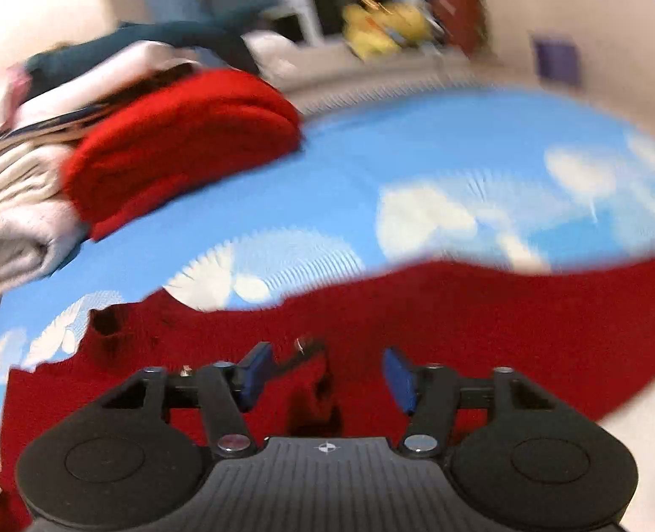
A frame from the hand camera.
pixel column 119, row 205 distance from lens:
65.9 cm
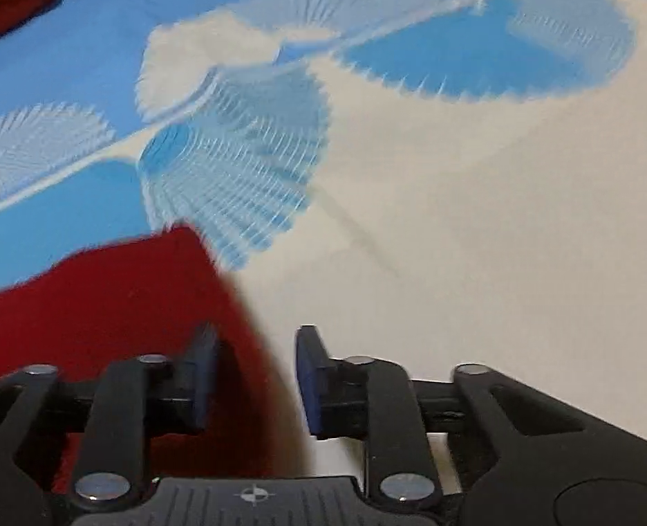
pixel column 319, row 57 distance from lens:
36.9 cm
